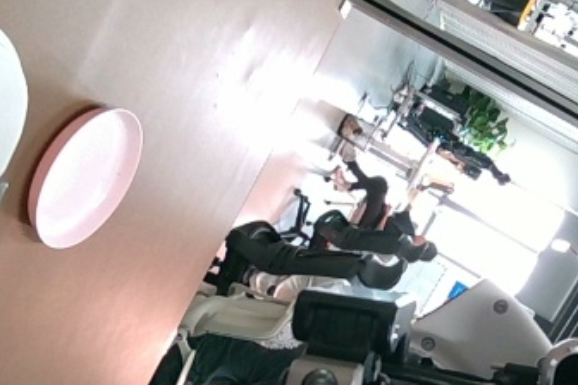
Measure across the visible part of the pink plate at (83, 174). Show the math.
True span ≈ 18.6 cm
Edges: (41, 239), (127, 110)
Span in pixels = √((127 - 41)² + (239 - 110)²) = 155 px
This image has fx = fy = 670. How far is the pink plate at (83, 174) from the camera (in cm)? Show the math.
Depth = focal length × true span / span in pixels = 670 × 18.6 / 155 = 80.4 cm
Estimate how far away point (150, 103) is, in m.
0.88
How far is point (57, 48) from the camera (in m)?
0.65
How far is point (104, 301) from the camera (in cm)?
109.3
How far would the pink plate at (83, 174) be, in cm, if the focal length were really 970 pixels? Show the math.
Depth = focal length × true span / span in pixels = 970 × 18.6 / 155 = 116.4 cm
